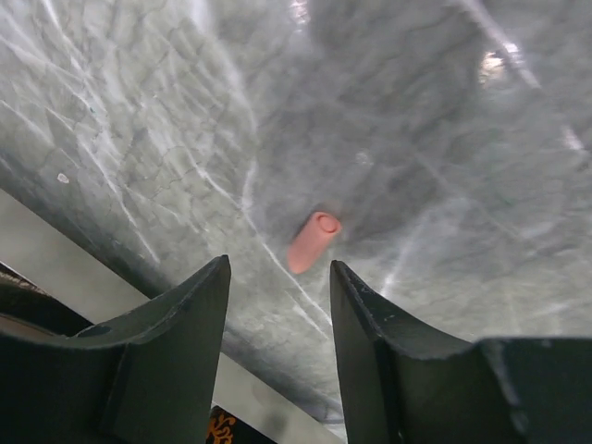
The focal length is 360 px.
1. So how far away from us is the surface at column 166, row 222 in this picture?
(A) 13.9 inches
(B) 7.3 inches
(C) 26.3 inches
B
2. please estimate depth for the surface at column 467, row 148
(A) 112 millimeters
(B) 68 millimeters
A
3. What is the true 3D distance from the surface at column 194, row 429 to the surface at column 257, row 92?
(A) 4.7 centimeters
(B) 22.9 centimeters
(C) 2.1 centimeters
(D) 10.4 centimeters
D
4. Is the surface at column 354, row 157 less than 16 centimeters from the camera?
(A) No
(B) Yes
B
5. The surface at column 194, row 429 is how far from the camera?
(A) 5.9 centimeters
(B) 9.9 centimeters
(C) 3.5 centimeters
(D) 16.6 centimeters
B
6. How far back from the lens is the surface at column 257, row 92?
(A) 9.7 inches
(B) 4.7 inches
B
